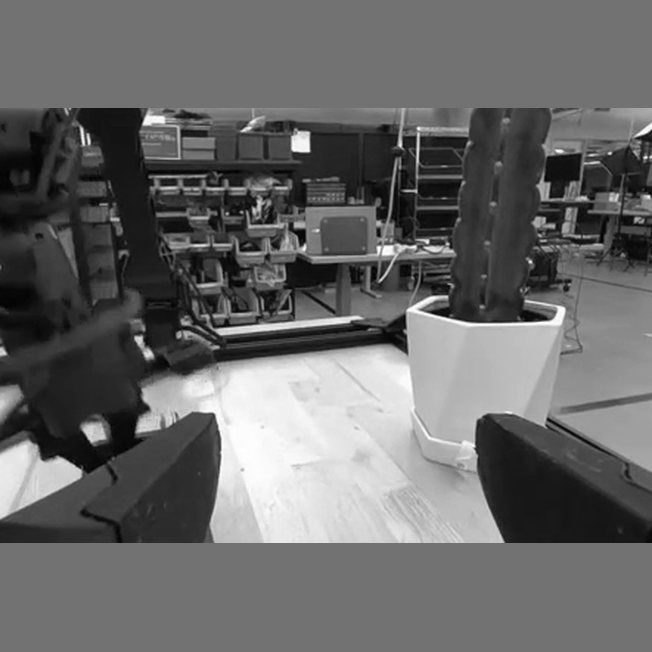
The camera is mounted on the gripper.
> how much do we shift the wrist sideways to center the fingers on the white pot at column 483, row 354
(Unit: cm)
right by 13.8cm
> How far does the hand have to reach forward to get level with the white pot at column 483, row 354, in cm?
26.7cm
